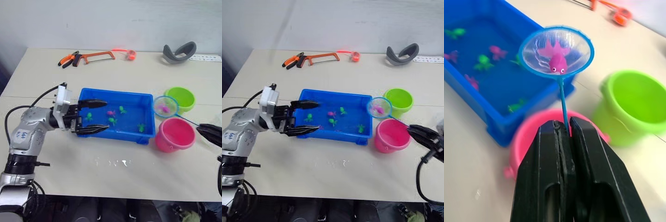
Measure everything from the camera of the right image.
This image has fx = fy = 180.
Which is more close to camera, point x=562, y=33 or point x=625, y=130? point x=562, y=33
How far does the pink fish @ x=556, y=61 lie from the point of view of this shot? roughly 18 centimetres
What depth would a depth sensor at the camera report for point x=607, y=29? roughly 57 centimetres
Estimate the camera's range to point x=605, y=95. roughly 27 centimetres
